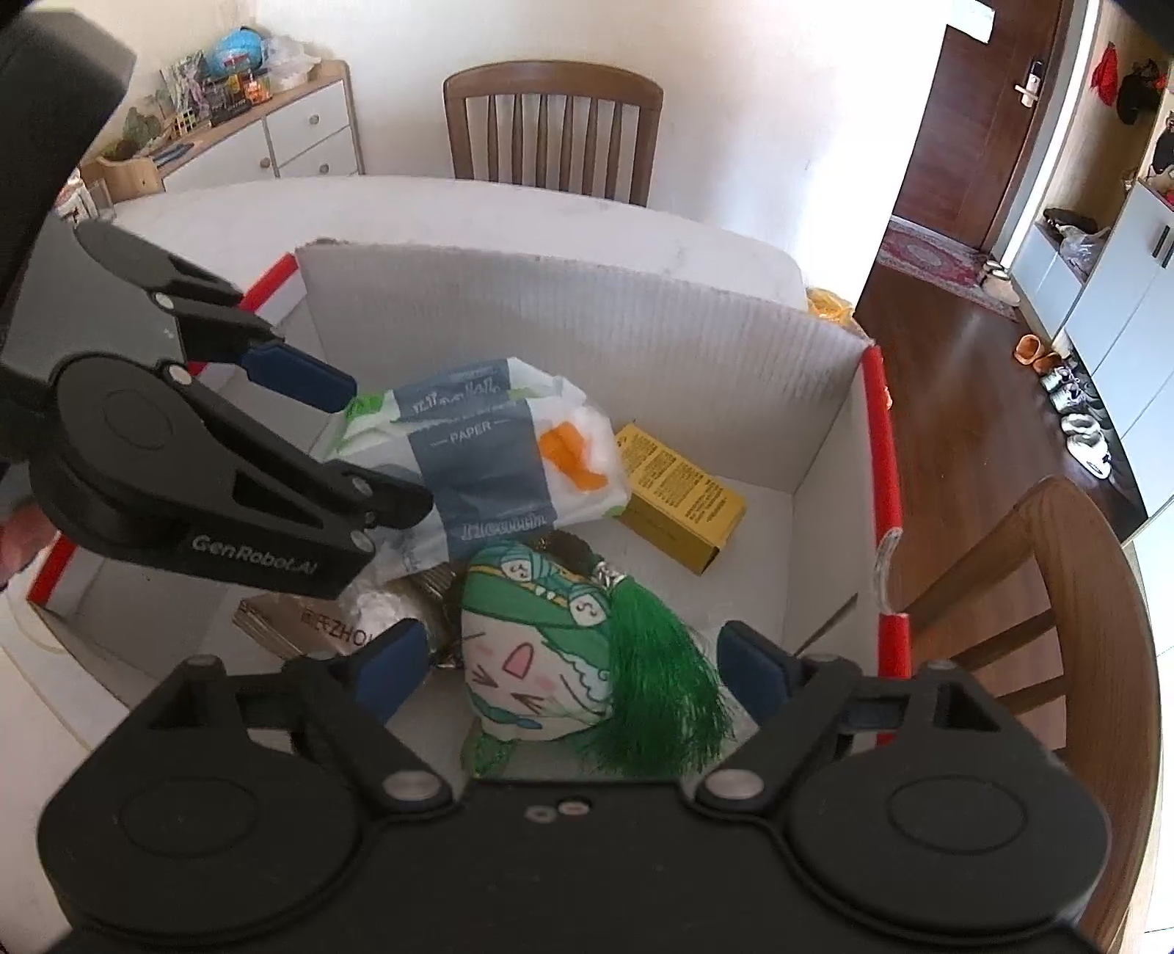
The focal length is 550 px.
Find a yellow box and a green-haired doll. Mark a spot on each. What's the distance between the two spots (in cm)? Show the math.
Yellow box: pixel (682, 511), depth ≈ 23.5 cm
Green-haired doll: pixel (560, 657), depth ≈ 16.3 cm
Offset across the image ≈ 6.7 cm
Depth offset = 23.5 - 16.3 = 7.2 cm
Distance = √(offset across the image² + depth offset²) = √(6.7² + 7.2²) = 9.8 cm
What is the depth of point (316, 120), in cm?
93.5
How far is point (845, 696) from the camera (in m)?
0.076
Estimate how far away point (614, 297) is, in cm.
22.0
